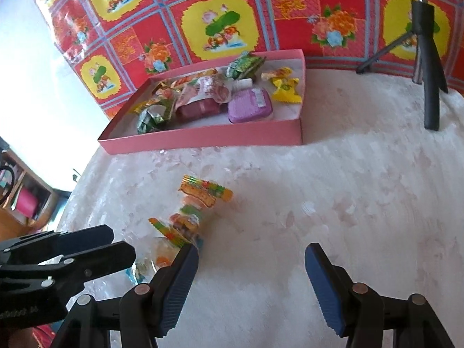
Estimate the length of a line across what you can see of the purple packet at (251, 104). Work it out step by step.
True size ≈ 4.8 cm
Edges: (227, 109), (271, 100)
Apparent size = √((271 - 227)² + (109 - 100)²) = 45 px
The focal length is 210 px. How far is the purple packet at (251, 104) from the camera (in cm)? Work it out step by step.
Depth = focal length × true size / apparent size = 210 × 4.8 / 45 = 22.4 cm
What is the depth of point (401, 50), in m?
0.20
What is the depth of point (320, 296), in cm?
8.6
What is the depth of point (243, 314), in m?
0.12
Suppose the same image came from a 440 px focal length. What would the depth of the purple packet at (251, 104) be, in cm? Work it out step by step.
Depth = focal length × true size / apparent size = 440 × 4.8 / 45 = 46.9 cm
